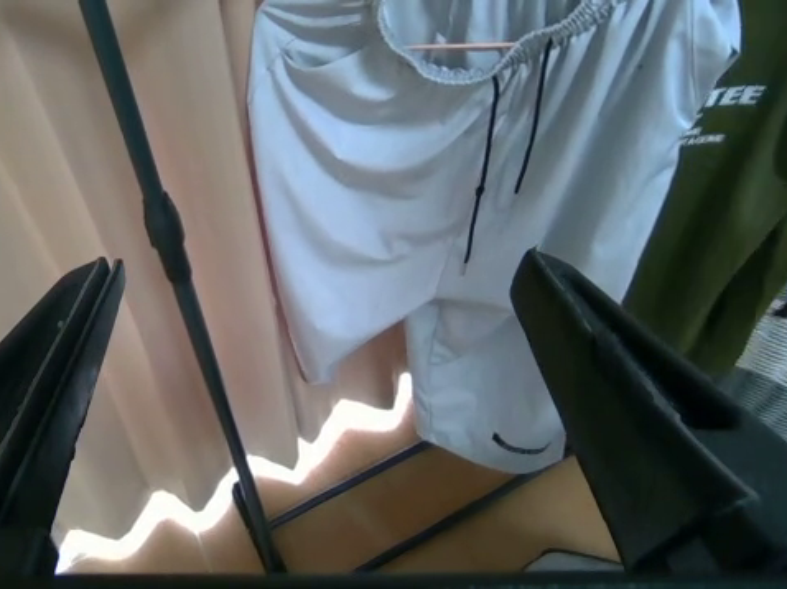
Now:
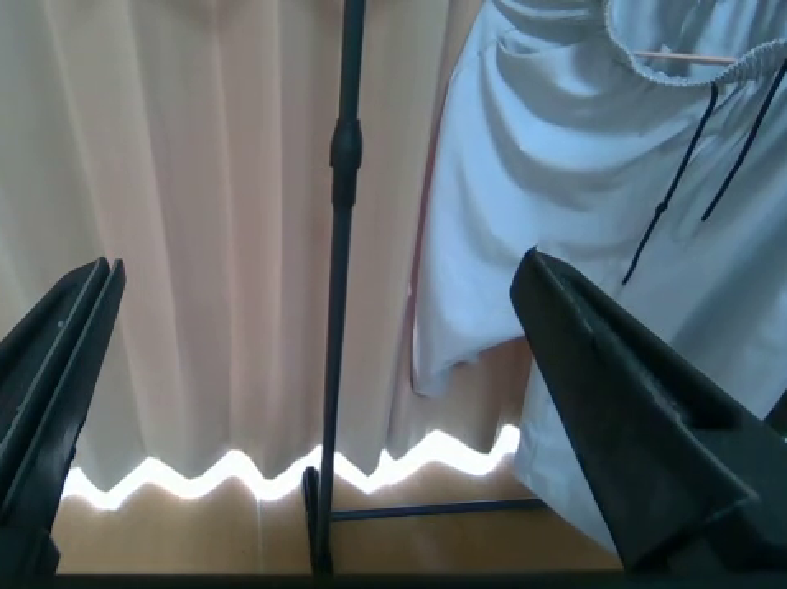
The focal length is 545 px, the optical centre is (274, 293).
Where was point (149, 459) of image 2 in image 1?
[70, 533]
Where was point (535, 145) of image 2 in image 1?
[350, 150]
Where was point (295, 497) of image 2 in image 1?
[232, 517]
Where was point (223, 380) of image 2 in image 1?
[119, 442]
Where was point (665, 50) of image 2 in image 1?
[440, 40]
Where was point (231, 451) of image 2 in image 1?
[154, 495]
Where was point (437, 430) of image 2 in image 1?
[341, 400]
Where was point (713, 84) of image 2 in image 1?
[493, 76]
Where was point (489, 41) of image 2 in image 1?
[274, 55]
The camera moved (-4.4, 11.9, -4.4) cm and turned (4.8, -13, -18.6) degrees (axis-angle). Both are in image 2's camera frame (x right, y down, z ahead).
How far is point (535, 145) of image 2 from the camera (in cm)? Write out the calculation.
Match in image 1: (350, 150)
Lens distortion: small
Corrected for the turn = (350, 150) rotated by (-4.8, 13, 18.6) degrees = (516, 243)
Parallax in y = 243 − 145 = 98 px
Pixels from centre = 243 − 293 = -50 px
Depth = (focal length × move down − pixels from centre × move ahead) / parallax = (545 × 11.9 − (-50) × (-4.4)) / 98 = (6485.5 − 220) / 98 = 6265.5 / 98 = 63.9 cm
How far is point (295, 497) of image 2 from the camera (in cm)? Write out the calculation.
Match in image 1: (232, 517)
Lens distortion: small
Corrected for the turn = (232, 517) rotated by (-4.8, 13, 18.6) degrees = (275, 564)
Parallax in y = 564 − 497 = 67 px
Pixels from centre = 564 − 293 = 271 px
Depth = (focal length × move down − pixels from centre × move ahead) / parallax = (545 × 11.9 − 271 × (-4.4)) / 67 = (6485.5 − (-1192.4)) / 67 = 7677.9 / 67 = 114.6 cm
